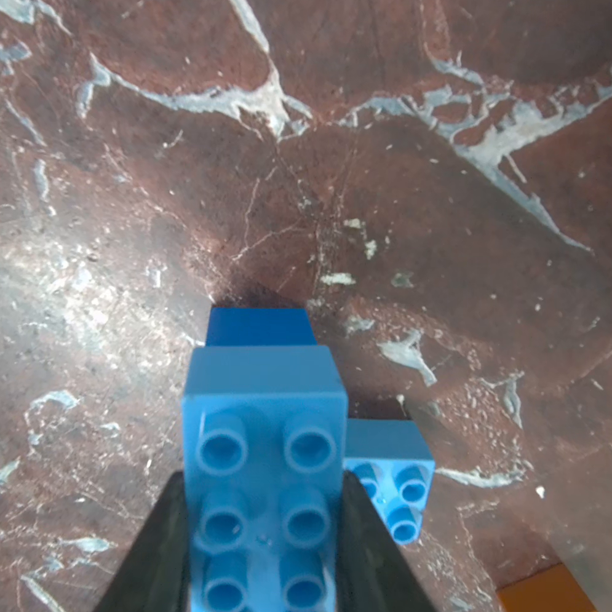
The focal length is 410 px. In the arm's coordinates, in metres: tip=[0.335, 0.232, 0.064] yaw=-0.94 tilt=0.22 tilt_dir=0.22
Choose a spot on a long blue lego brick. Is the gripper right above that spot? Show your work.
Long blue lego brick: at (264, 396)
Where the gripper would land: (263, 492)
Gap right in the picture ≈ -0.001 m
Gap up in the picture ≈ 0.029 m
Picture right, in the arm's axes = (cos(yaw), sin(yaw)) = (cos(-0.94), sin(-0.94)) = (0.590, -0.808)
Picture up, in the arm's axes = (-sin(yaw), cos(yaw)) = (0.808, 0.590)
Move = gap right * picture right + gap up * picture up = -0.001 * (0.590, -0.808) + 0.029 * (0.808, 0.590) = (0.023, 0.018) m
Goal = tip + move = (0.335, 0.232) + (0.023, 0.018) = (0.358, 0.250) m
Distance to move = sqrt(0.023^2 + 0.018^2) = 0.029 m
Lined up (within 0.02 m)? 0.029 >= 0.02, so no
